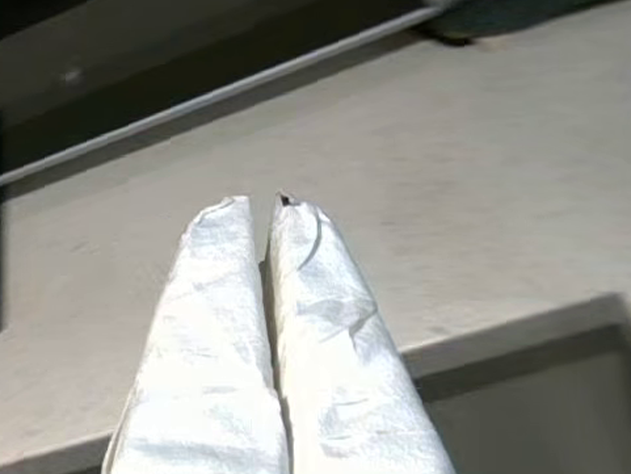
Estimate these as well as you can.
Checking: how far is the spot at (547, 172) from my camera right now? Close to 0.550 m.
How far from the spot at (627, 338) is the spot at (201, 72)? I get 0.320 m.
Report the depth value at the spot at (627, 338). I'd estimate 0.510 m.
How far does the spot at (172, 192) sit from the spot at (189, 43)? Straight line: 0.109 m.
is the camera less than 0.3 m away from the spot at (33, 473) No
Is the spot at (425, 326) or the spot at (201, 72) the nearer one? The nearer one is the spot at (425, 326).
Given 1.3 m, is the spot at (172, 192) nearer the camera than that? Yes
